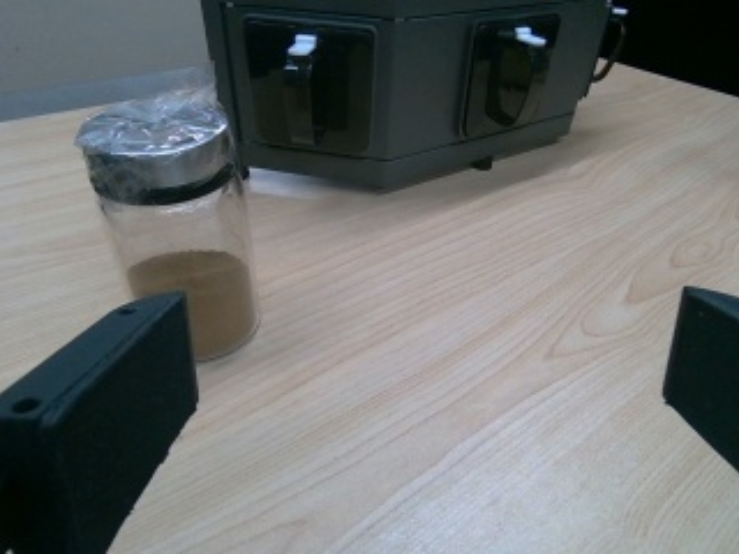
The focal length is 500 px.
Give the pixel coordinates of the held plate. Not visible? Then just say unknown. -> unknown
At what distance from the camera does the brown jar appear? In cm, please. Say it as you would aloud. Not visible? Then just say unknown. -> twenty-three centimetres
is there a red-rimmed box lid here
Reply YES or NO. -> NO
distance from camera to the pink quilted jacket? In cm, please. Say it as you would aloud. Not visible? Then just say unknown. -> unknown
